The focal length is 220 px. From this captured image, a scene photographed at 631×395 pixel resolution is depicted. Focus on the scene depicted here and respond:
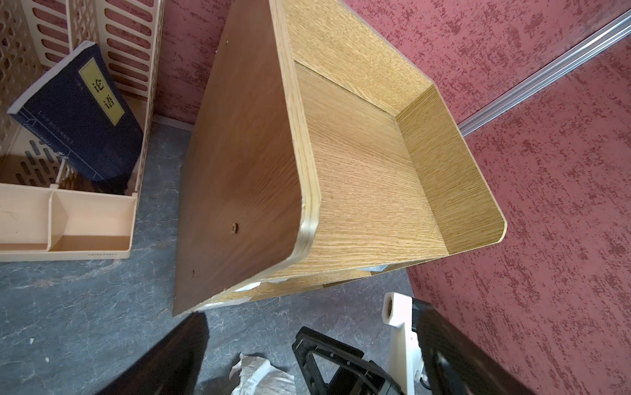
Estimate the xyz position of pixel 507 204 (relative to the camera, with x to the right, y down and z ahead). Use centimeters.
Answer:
(56.5, 2.5, 64.1)

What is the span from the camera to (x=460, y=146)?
1.081ft

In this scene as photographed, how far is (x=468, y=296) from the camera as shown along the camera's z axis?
2.270 feet

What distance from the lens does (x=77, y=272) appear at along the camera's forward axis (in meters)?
0.323

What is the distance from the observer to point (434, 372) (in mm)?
83

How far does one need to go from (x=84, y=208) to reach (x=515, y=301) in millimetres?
964

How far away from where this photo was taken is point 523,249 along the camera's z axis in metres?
0.604

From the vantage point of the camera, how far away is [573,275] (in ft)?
1.737

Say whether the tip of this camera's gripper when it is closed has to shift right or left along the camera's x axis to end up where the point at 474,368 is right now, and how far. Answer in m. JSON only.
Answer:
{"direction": "right", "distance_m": 0.046}

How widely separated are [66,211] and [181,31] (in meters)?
0.318

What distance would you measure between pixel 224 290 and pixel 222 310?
0.298m

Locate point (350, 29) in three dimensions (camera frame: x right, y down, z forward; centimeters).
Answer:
(4.5, -18.8, 26.8)

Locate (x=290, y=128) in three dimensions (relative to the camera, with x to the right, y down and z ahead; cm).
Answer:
(-1.1, -3.1, 10.8)

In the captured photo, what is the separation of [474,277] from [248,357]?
681mm

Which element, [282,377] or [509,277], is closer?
[282,377]

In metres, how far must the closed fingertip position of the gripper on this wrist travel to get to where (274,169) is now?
0.070

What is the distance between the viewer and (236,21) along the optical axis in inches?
8.23

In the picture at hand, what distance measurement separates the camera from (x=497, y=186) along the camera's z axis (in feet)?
2.188

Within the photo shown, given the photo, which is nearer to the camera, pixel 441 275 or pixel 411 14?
pixel 411 14

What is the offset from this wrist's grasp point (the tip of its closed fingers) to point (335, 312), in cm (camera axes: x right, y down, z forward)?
(5.6, 22.3, 45.6)

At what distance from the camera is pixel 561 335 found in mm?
534

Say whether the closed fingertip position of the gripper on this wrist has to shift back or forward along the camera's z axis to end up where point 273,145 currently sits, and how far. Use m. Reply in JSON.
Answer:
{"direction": "forward", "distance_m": 0.024}

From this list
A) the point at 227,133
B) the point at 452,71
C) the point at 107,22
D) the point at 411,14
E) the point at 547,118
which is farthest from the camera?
the point at 547,118

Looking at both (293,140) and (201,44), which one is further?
(201,44)

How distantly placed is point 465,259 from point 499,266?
85 mm

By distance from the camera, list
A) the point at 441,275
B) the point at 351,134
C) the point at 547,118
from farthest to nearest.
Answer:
the point at 441,275 > the point at 547,118 > the point at 351,134

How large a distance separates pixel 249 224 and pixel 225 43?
0.660ft
